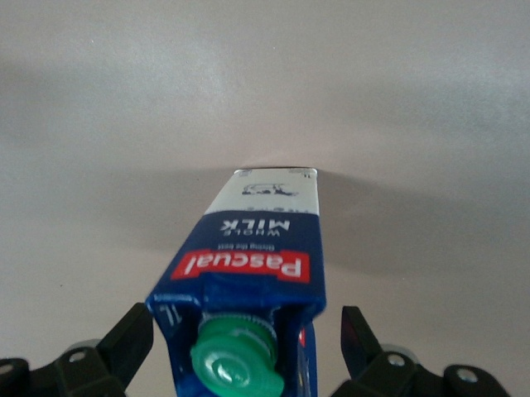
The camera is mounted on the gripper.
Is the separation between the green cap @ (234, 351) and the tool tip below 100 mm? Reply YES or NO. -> YES
